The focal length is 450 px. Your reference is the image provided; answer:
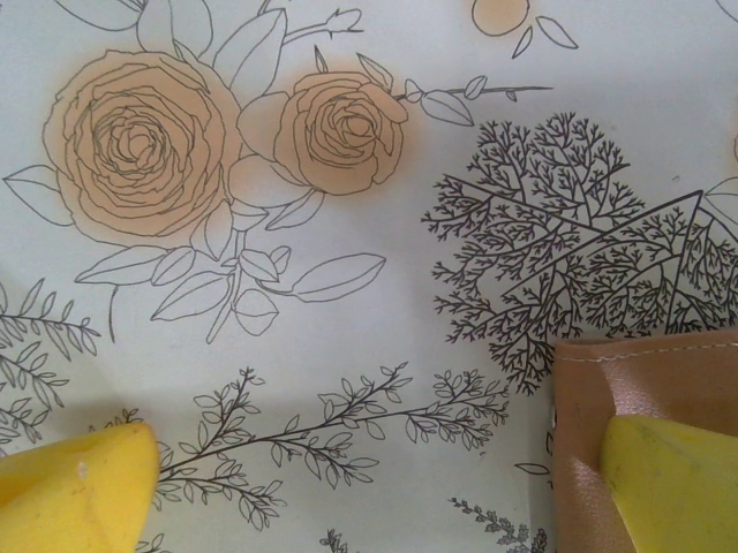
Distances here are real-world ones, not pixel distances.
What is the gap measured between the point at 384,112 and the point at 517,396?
0.07 m

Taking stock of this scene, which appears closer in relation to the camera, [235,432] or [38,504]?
[38,504]

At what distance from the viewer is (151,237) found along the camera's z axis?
9.4 centimetres

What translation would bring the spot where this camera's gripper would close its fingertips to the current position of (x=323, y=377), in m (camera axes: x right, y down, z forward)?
(-0.012, -0.013, 0.003)

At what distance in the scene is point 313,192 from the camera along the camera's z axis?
0.10 m

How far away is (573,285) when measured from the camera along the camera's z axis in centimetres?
9.8

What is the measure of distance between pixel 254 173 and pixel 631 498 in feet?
0.32

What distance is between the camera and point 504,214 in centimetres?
9.7

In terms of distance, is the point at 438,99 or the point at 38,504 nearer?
the point at 38,504

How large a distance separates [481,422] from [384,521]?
0.100 feet

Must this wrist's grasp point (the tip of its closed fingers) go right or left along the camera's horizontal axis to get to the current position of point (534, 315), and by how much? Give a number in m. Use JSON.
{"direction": "right", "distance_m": 0.033}

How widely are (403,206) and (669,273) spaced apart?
0.06 metres

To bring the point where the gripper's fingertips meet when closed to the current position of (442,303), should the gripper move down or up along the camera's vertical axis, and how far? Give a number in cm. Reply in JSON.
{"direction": "up", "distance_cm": 2.9}

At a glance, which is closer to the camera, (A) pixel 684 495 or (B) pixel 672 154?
(A) pixel 684 495

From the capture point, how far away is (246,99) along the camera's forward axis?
93 mm

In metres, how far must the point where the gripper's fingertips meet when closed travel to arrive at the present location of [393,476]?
0.01

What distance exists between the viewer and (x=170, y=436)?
0.10 m

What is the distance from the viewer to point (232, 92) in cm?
9.3

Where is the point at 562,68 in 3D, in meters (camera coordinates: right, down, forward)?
(0.041, -0.045, 0.096)

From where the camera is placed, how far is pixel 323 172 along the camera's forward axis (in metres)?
0.10

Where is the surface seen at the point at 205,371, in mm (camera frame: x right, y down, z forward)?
(-36, 20, 95)

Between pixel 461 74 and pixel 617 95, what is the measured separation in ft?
0.11

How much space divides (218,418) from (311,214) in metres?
0.05

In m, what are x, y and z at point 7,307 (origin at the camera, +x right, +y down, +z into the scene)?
(-0.076, 0.006, 0.093)

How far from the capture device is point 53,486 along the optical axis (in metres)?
0.07
